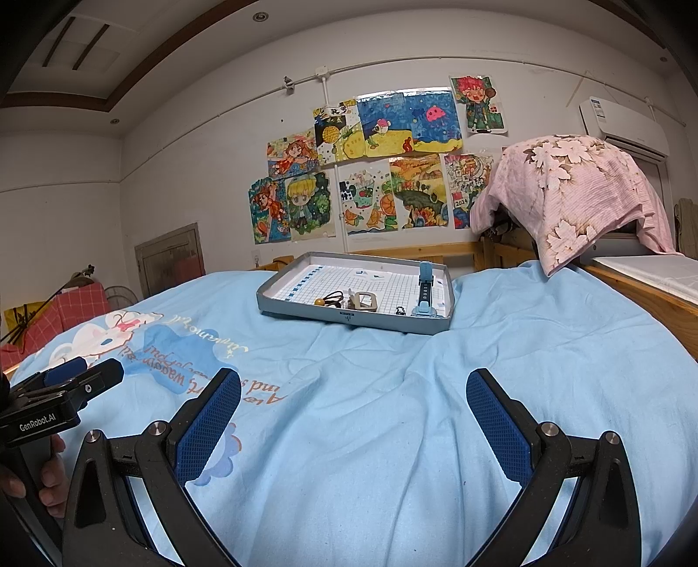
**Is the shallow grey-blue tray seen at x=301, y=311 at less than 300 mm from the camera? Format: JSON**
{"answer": false}

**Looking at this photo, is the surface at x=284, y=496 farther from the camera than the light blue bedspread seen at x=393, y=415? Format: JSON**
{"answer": false}

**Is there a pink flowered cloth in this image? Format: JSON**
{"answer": true}

